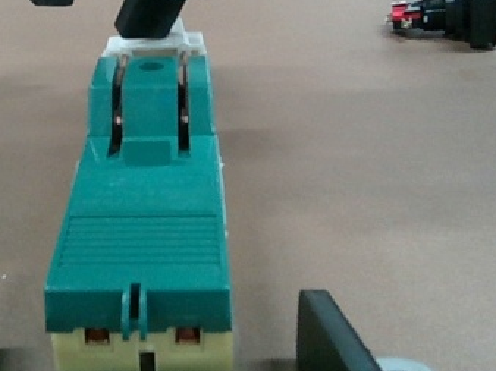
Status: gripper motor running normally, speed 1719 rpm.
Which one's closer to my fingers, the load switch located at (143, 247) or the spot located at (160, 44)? load switch
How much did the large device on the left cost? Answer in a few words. Can't tell from the photo
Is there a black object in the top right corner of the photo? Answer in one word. Yes
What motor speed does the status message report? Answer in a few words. 1719 rpm
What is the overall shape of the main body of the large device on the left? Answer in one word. Rectangular
